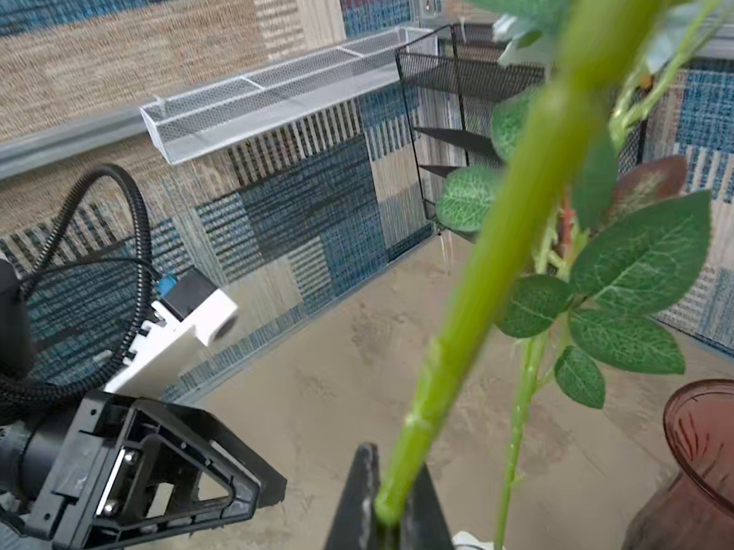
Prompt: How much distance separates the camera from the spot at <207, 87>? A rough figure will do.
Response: approximately 55 centimetres

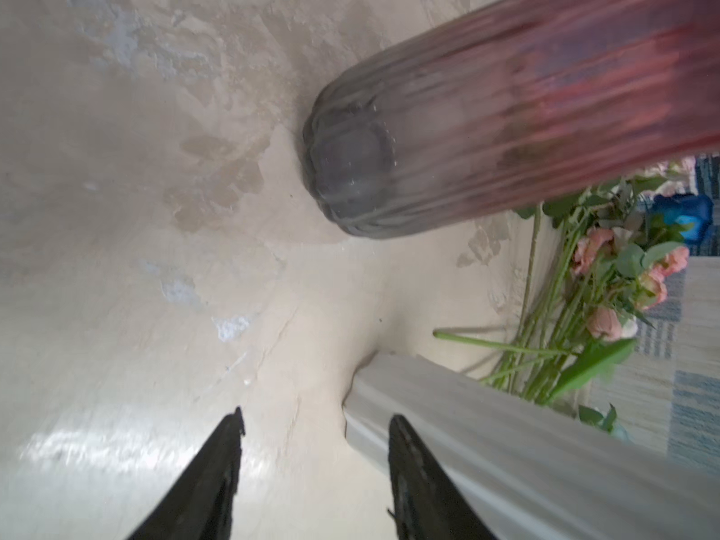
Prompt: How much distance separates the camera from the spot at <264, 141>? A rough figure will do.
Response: approximately 18 centimetres

